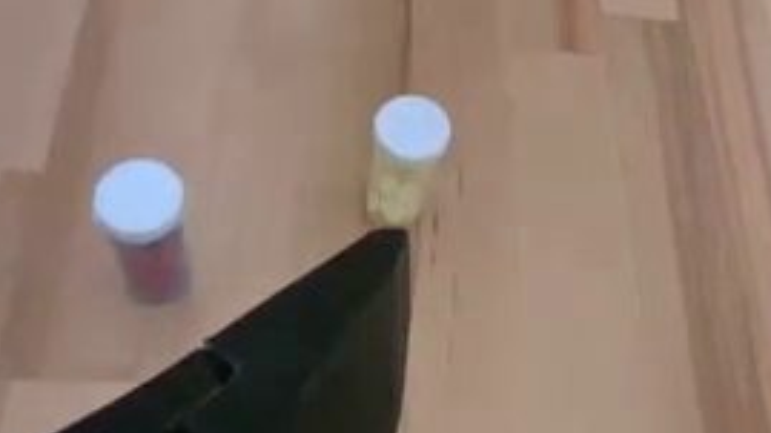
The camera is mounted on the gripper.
Q1. How broad is the white cap located at (141, 187)? Answer in mm.
A1. 26

